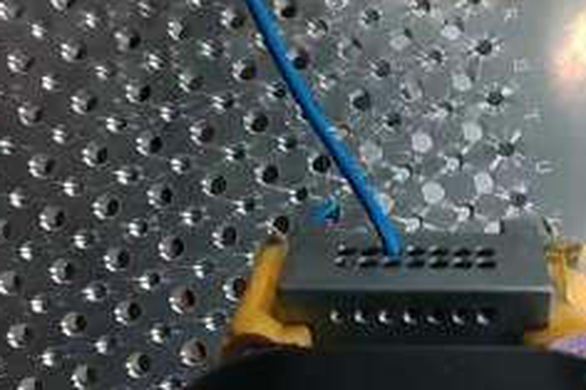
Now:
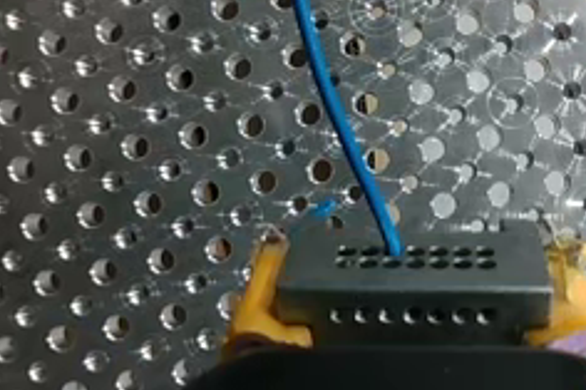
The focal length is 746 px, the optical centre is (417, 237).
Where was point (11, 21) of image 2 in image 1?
[14, 198]
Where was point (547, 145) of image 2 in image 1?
hidden
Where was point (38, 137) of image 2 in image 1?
[37, 304]
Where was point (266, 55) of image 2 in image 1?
[251, 226]
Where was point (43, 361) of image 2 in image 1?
out of view
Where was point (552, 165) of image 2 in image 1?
hidden
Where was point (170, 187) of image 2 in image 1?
[160, 348]
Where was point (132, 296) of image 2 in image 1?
out of view
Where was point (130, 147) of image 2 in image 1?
[123, 312]
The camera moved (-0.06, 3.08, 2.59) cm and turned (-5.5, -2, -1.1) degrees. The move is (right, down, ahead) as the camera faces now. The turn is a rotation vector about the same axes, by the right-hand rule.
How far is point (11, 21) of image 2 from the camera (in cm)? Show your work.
Same point in image 1: (14, 198)
Lens distortion: small
Without the rotation = (14, 198) rotated by (5.5, 2, 1.1) degrees = (45, 120)
Disparity in y = 120 − 21 = 99 px
Pixels from centre = 120 − 237 = -117 px
Depth = (focal length × move down − pixels from centre × move ahead) / disparity = (746 × 3.08 − (-117) × 2.59) / 99 = (2297.68 − (-303.03)) / 99 = 2600.71 / 99 = 26.3 cm
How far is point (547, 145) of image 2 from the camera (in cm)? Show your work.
Same point in image 1: hidden, so can't triangulate
Depth by eye ≈ 26.9 cm
